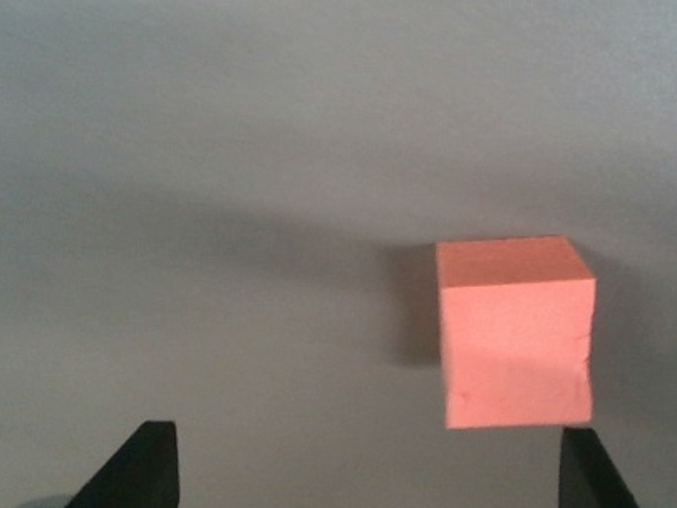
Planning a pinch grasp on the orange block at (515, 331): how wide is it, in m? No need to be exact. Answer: About 0.06 meters, judging by the image.
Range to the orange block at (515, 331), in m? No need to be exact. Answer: About 0.24 meters from the camera.
